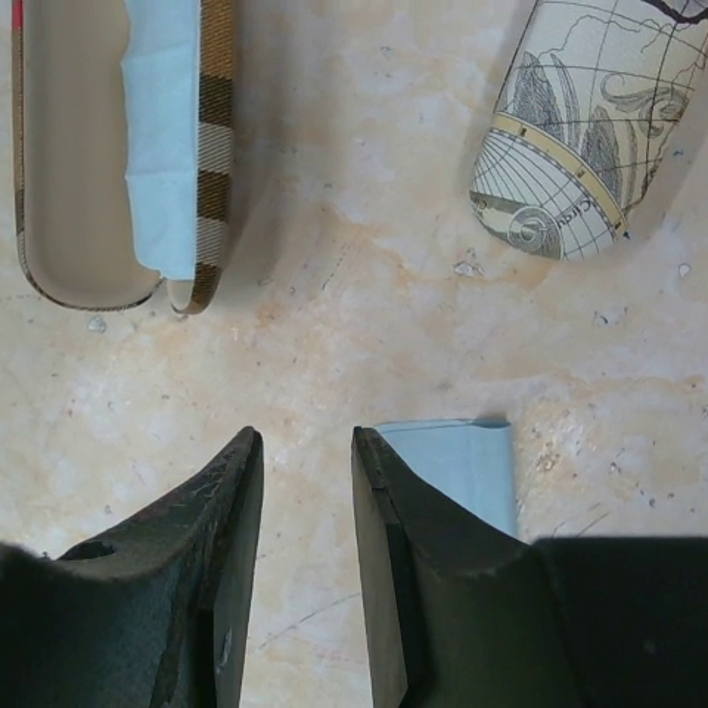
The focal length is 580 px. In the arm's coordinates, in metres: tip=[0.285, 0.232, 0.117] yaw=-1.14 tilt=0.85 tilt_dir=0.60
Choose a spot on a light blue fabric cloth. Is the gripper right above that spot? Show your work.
Light blue fabric cloth: pixel (162, 58)
Where the gripper would land: (357, 396)
Error right in the picture ≈ -0.079 m
Error up in the picture ≈ 0.140 m
Picture right, in the arm's axes = (cos(yaw), sin(yaw)) = (cos(-1.14), sin(-1.14)) = (0.418, -0.909)
Picture up, in the arm's axes = (-sin(yaw), cos(yaw)) = (0.909, 0.418)
Move = error right × picture right + error up × picture up = -0.079 × (0.418, -0.909) + 0.140 × (0.909, 0.418) = (0.094, 0.130) m
Target = tip + move = (0.285, 0.232) + (0.094, 0.130) = (0.379, 0.362) m
Length of the move = √(0.094² + 0.130²) = 0.160 m
Lined up (within 0.02 m)? 0.160 ≥ 0.02, so no
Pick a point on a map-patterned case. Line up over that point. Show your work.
Map-patterned case: pixel (605, 73)
Where the gripper would land: (357, 396)
Error right in the picture ≈ 0.087 m
Error up in the picture ≈ 0.114 m
Picture right, in the arm's axes = (cos(yaw), sin(yaw)) = (cos(-1.14), sin(-1.14)) = (0.418, -0.909)
Picture up, in the arm's axes = (-sin(yaw), cos(yaw)) = (0.909, 0.418)
Move = error right × picture right + error up × picture up = 0.087 × (0.418, -0.909) + 0.114 × (0.909, 0.418) = (0.140, -0.031) m
Target = tip + move = (0.285, 0.232) + (0.140, -0.031) = (0.425, 0.201) m
Length of the move = √(0.140² + (-0.031)²) = 0.143 m
Lined up to begin with (within 0.02 m)? 0.143 ≥ 0.02, so no
